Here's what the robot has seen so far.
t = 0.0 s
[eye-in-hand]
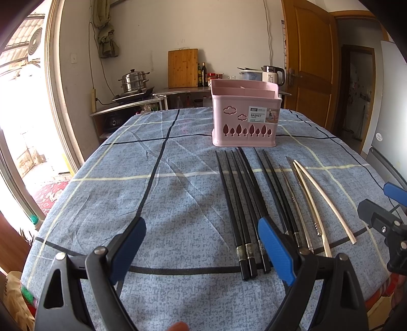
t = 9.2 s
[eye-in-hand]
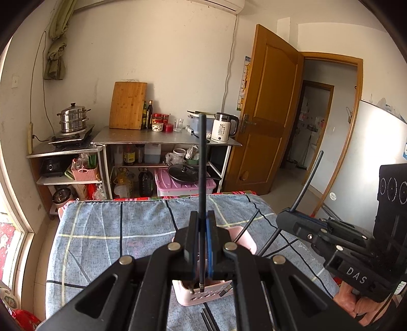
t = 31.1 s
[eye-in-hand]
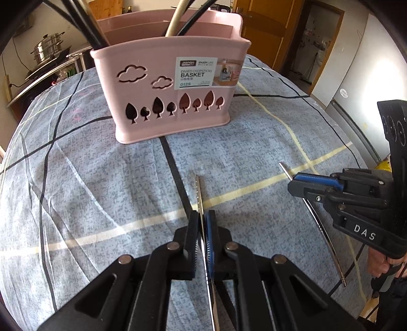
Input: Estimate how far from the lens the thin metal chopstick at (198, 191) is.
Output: 5.4 in
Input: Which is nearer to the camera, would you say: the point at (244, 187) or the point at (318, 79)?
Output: The point at (244, 187)
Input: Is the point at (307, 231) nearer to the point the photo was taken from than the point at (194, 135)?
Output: Yes
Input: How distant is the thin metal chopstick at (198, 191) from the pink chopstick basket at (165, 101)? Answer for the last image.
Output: 3.7 in
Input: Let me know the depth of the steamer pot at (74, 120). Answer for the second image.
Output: 32.7 in
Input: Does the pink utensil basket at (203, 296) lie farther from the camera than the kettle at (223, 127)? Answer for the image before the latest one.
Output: No
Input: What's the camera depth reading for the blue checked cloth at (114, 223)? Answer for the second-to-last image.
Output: 15.7 in
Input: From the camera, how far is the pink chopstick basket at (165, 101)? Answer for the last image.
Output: 5.5 in
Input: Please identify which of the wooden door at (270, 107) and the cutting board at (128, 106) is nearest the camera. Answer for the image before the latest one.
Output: The cutting board
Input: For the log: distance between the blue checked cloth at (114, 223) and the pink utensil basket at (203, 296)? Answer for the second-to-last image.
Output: 12.6 in
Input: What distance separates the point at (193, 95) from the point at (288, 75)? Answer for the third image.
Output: 136.7 in
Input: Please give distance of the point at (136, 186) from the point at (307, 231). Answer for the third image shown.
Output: 6.8 in
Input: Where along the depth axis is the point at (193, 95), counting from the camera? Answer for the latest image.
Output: 5.7 in
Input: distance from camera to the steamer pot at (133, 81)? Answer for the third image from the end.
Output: 44.5 in
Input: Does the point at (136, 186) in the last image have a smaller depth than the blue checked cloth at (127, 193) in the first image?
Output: Yes
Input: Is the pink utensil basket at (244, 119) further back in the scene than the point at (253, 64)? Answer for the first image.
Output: No
